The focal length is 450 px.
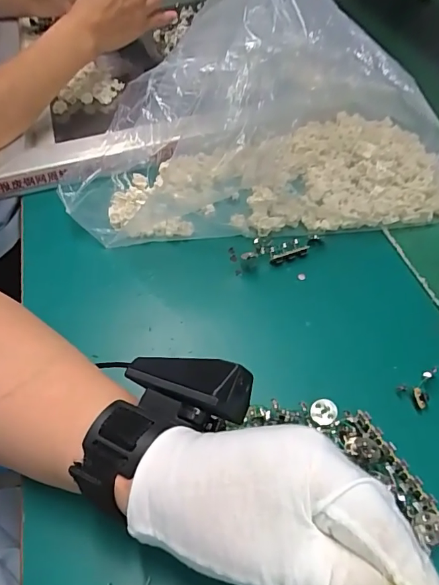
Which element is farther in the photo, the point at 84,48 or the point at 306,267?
the point at 84,48

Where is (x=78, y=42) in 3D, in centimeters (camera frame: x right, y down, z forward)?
(-15.1, -26.1, 49.0)

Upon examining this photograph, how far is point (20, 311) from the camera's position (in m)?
0.29

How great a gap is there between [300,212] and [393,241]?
0.08 m

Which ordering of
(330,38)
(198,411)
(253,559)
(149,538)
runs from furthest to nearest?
(330,38), (198,411), (149,538), (253,559)

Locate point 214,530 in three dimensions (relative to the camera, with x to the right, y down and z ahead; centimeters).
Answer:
(-0.2, 8.8, 15.9)

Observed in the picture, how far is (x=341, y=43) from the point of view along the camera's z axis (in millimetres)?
374

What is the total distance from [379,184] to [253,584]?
0.36 meters

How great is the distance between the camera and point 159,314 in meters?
0.43

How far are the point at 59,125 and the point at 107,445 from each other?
0.47 m

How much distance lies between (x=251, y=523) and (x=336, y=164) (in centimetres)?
36.9

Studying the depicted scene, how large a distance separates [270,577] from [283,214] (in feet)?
1.00

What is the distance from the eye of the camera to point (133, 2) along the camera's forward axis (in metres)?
0.53

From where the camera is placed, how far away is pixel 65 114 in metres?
0.54

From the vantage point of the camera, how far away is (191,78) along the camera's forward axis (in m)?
0.43

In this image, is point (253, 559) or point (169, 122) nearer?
point (253, 559)

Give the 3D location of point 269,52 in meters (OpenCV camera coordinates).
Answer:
(0.030, -0.150, 0.307)

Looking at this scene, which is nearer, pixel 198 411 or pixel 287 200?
pixel 198 411

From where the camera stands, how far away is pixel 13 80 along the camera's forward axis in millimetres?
439

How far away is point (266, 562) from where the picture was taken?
154 millimetres

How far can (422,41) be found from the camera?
77.0 cm

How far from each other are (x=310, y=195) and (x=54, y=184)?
0.25 m

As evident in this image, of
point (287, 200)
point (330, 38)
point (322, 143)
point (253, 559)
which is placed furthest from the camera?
point (322, 143)
